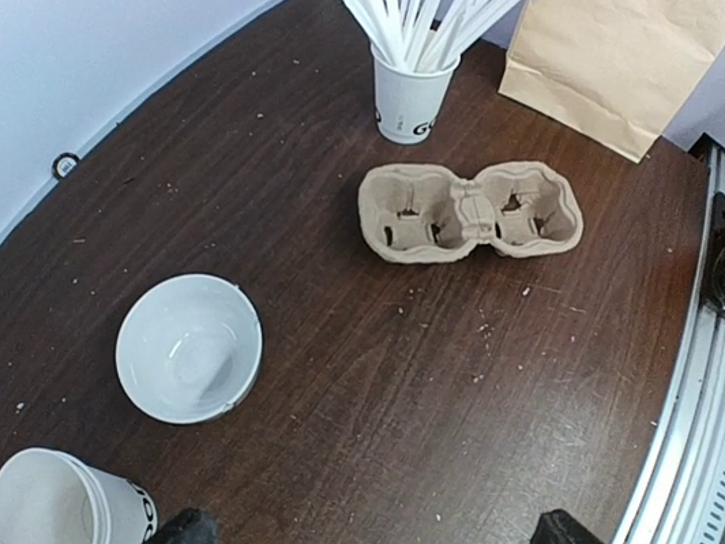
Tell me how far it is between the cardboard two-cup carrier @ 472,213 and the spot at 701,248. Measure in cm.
32.4 centimetres or so.

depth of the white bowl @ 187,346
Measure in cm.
It's about 36.5 centimetres away.

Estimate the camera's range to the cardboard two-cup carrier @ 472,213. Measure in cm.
40.9 centimetres from the camera.

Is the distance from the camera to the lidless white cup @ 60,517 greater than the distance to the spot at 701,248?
Nope

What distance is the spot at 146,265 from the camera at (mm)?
I'd estimate 421 millimetres.

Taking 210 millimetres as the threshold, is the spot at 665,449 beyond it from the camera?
Yep

